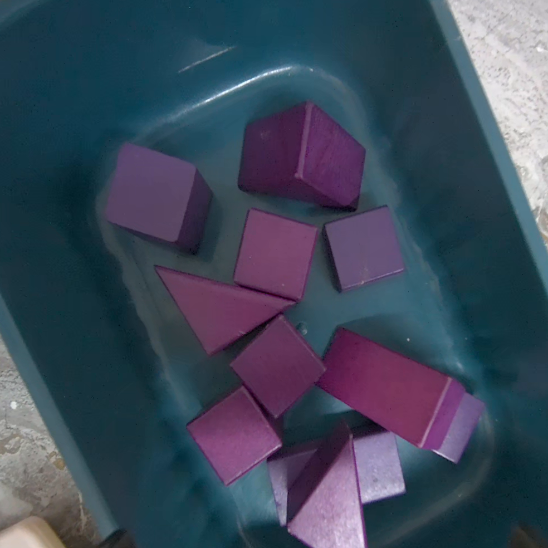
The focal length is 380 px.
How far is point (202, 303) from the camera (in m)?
0.148
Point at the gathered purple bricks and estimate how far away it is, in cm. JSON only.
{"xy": [275, 253], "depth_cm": 14.9}
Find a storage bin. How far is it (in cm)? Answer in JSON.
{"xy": [29, 163], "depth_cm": 13.6}
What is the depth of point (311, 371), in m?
0.151
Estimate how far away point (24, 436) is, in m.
0.175
